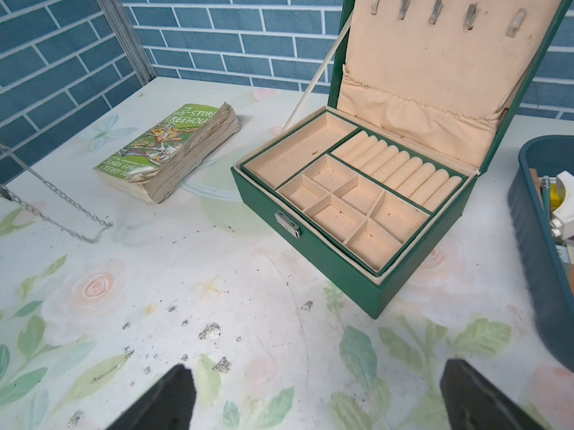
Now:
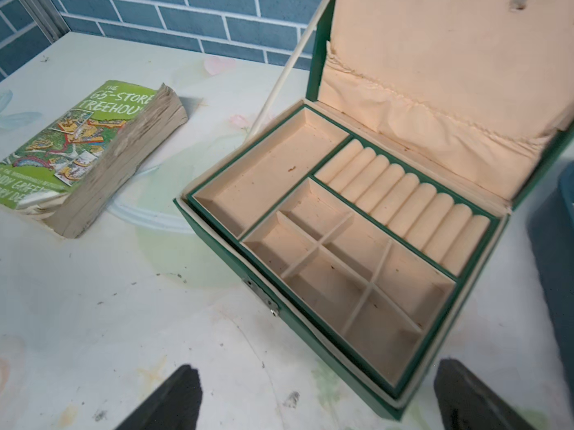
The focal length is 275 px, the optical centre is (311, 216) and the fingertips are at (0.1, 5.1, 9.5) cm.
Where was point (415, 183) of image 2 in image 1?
[407, 156]
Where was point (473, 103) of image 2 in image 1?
[445, 96]
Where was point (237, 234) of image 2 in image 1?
[273, 187]
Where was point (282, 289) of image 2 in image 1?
[303, 217]
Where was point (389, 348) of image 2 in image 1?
[378, 255]
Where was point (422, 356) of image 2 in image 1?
[399, 255]
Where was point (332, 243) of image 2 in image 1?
[341, 196]
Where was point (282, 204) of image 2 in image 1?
[306, 169]
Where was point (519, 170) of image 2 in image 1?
[482, 141]
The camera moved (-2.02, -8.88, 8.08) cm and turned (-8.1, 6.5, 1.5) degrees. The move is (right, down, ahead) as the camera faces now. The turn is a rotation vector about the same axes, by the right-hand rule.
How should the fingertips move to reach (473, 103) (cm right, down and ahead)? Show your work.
Same point in image 1: (445, 96)
Lens distortion: small
With the camera's turn undone = (445, 96) rotated by (8.1, -6.5, -1.5) degrees = (413, 50)
Disparity in x = 413 - 473 = -60 px
Pixels from centre = 413 - 311 = 102 px
Depth = (focal length * move right - pixels from centre * move ahead) / disparity = (275 * (-2.02) - 102 * 8.08) / (-60) = (-555.5 - 824.16) / (-60) = -1379.66 / (-60) = 23.0 cm
Right of the camera ~ 13.5 cm
Down from the camera ~ -8.9 cm
Offset = (right, down, depth) - fingertips = (13.5, -8.9, 23.0) - (0.1, 5.1, 9.5) = (13.4, -14.0, 13.5) cm
Is that point where the fingertips would close? no
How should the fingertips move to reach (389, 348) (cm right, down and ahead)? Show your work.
Same point in image 1: (378, 255)
Lens distortion: small
With the camera's turn undone = (378, 255) rotated by (8.1, -6.5, -1.5) degrees = (346, 214)
Disparity in y = 214 - 348 = -134 px
Pixels from centre = 214 - 216 = -2 px
Depth = (focal length * move down - pixels from centre * move ahead) / disparity = (275 * (-8.88) - (-2) * 8.08) / (-134) = (-2442 - (-16.16)) / (-134) = -2425.84 / (-134) = 18.1 cm
Right of the camera ~ 5.2 cm
Down from the camera ~ 8.1 cm
Offset = (right, down, depth) - fingertips = (5.2, 8.1, 18.1) - (0.1, 5.1, 9.5) = (5.1, 3.0, 8.6) cm
Is that point where the fingertips would close? no
